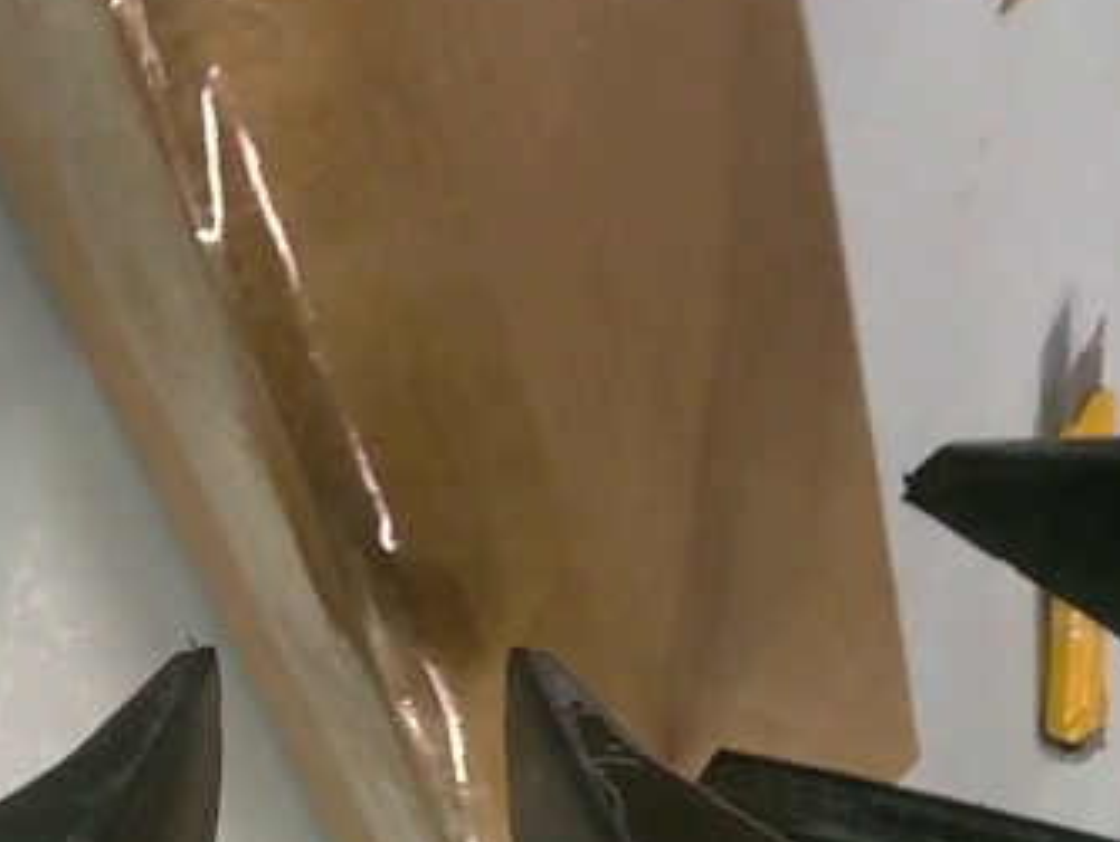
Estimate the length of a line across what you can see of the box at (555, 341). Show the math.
Physical size ≈ 9.9 cm
Edge pixels: (184, 528), (834, 202)
Apparent size = √((834 − 184)² + (528 − 202)²) = 727 px
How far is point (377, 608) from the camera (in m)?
0.15
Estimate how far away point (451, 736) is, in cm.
15.6
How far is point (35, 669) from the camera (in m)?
0.17
